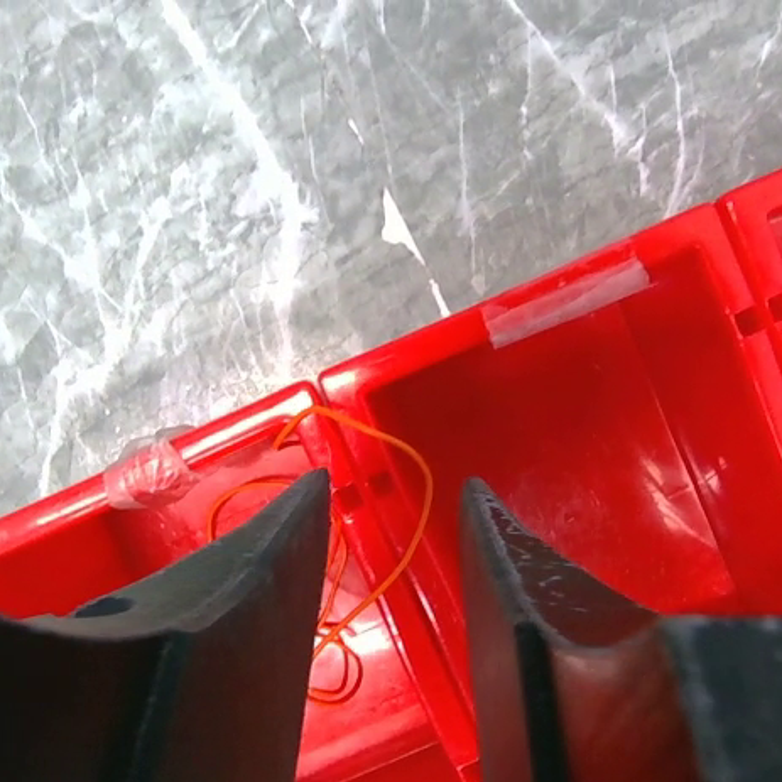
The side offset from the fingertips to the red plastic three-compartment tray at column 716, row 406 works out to 4.0 in right.
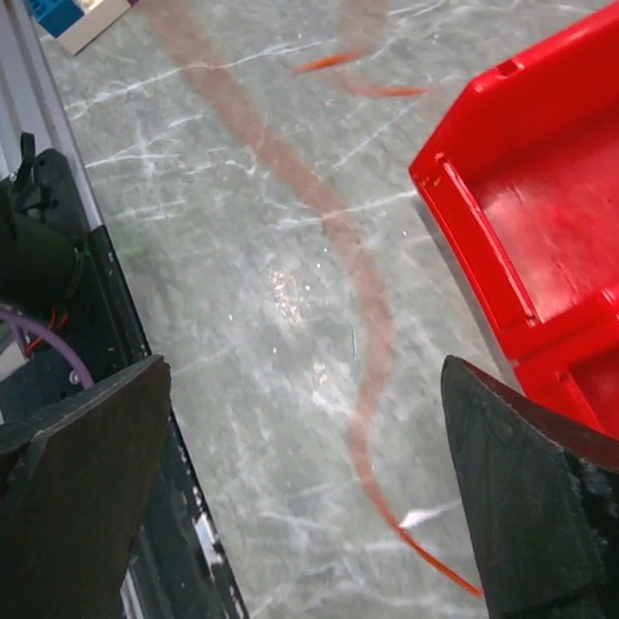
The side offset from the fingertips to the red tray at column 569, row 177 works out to 5.6 in right.
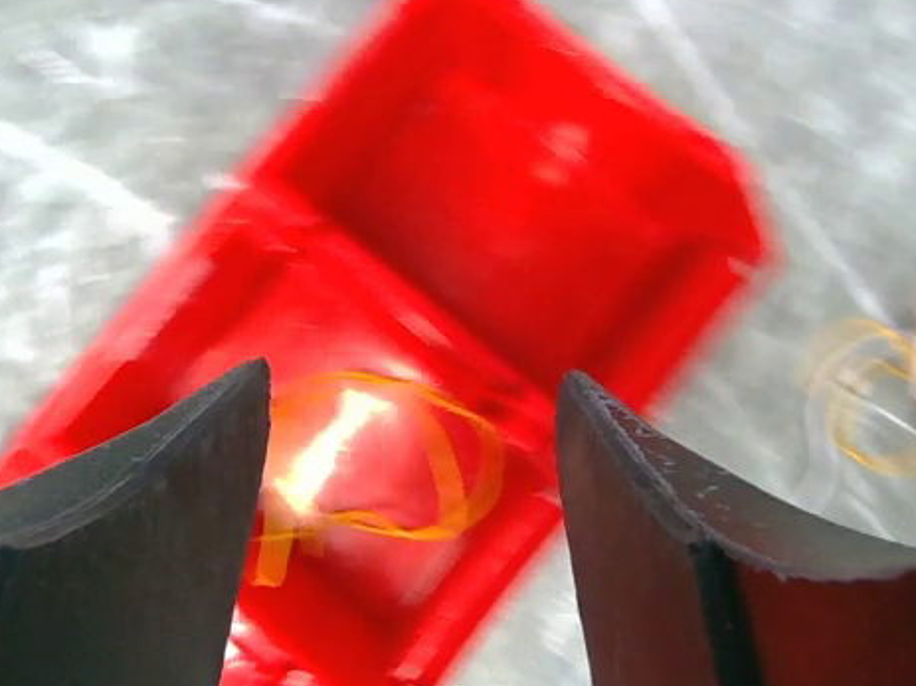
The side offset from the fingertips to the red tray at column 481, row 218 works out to 0.8 in right.
